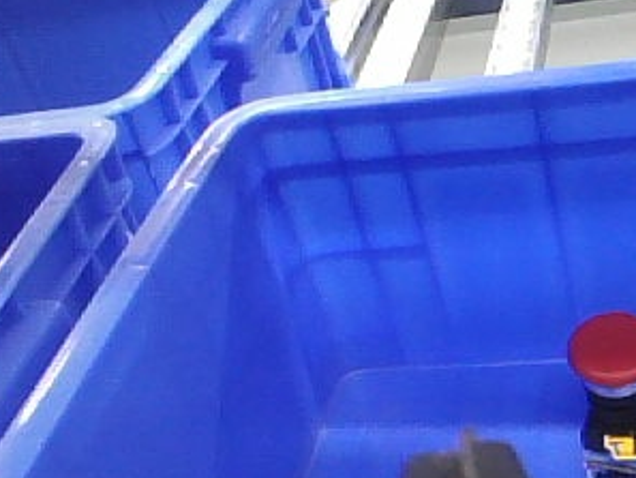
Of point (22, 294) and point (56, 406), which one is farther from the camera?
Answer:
That's point (22, 294).
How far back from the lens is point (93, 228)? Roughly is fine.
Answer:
The depth is 473 millimetres.
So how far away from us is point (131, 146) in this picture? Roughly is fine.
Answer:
Looks like 515 millimetres.
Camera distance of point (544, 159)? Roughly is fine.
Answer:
About 453 millimetres.
